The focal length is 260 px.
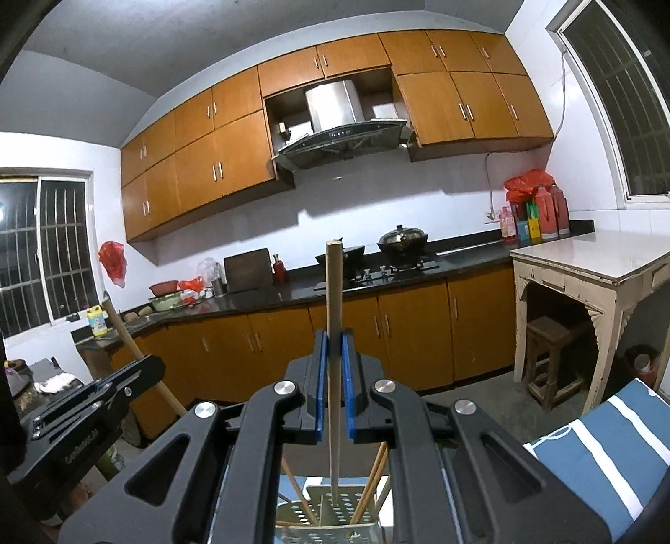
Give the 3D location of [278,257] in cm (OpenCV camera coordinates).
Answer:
(-42.9, -11.0, 193.8)

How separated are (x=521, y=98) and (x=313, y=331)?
7.001 feet

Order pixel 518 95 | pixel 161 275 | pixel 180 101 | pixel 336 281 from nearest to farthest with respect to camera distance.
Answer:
pixel 336 281 → pixel 518 95 → pixel 180 101 → pixel 161 275

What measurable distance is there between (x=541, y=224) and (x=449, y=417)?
1.898 metres

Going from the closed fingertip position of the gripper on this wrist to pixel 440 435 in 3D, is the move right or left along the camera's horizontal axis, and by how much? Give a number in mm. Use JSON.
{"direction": "right", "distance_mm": 29}

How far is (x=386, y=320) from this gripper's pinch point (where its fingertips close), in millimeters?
1247

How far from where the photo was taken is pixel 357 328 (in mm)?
1359

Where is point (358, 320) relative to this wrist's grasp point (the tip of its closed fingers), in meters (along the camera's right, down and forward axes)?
(0.126, 0.222, 1.220)

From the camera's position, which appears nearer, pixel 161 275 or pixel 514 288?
pixel 514 288

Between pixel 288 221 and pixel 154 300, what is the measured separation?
4.557 feet

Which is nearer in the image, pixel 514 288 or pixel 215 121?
pixel 514 288

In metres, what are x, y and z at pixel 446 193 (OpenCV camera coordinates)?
(0.809, -0.570, 1.695)

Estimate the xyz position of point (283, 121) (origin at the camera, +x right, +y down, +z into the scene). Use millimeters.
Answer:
(-402, -1184, 1768)

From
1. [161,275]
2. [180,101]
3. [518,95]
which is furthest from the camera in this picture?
[161,275]

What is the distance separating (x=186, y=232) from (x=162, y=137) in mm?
910

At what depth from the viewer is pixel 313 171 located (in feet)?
6.011

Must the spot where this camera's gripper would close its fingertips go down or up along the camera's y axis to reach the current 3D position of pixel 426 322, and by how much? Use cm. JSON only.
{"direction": "down", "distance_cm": 23.4}

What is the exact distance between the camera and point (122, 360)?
111.4 cm

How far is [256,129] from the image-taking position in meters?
1.473

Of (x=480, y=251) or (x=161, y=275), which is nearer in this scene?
(x=480, y=251)

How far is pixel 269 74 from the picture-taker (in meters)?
1.396

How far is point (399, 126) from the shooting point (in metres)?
1.289

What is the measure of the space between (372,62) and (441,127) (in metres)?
0.655

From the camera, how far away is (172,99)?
5.086 feet

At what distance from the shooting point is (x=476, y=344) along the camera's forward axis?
1.271 metres

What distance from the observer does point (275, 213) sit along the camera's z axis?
1921 millimetres

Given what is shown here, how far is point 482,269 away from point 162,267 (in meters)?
2.687
